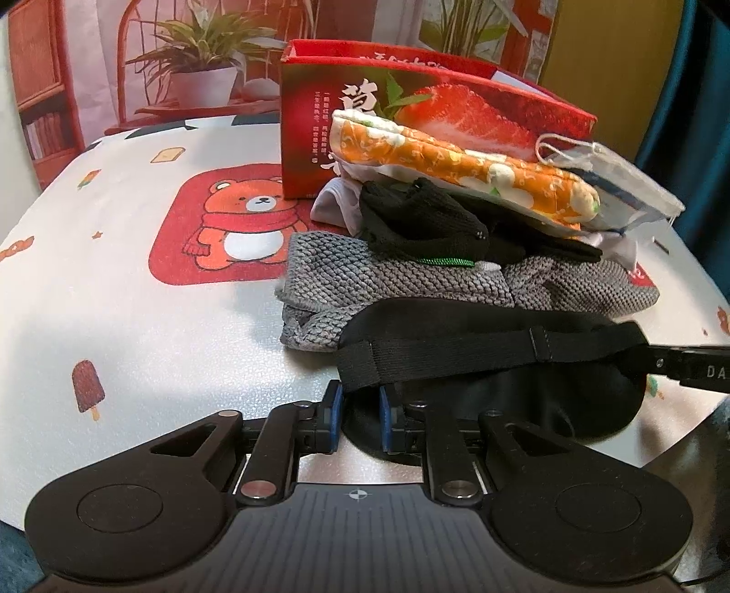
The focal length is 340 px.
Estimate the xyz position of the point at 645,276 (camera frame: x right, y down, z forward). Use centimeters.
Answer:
(31.1, -3.2, 27.4)

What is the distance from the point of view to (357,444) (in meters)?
0.150

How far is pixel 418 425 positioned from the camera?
94mm

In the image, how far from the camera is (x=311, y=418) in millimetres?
98

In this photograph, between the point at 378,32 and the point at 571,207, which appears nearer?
the point at 571,207

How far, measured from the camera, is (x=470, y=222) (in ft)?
0.553

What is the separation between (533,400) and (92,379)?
248 mm

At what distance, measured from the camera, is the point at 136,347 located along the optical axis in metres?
0.173

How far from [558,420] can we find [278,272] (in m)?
0.193

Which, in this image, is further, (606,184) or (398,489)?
(606,184)

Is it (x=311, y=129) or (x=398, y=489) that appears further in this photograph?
(x=311, y=129)

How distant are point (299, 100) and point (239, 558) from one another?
0.860ft

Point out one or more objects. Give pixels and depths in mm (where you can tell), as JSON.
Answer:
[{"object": "grey knitted cloth", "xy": [410, 278], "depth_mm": 174}, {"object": "black eye mask", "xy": [479, 365], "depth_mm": 149}, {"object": "clear bag", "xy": [611, 177]}, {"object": "white tablecloth", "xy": [136, 292], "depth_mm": 200}, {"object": "black glove", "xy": [424, 224], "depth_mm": 171}, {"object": "red strawberry-print box", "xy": [410, 119], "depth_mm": 239}]

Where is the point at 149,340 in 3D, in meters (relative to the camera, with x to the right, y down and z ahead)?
(-0.127, 0.020, 0.177)

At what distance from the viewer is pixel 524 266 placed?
19.8cm

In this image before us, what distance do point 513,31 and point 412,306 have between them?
2.310 feet

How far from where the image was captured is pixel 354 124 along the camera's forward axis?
0.169m

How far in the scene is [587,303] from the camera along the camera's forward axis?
0.654ft
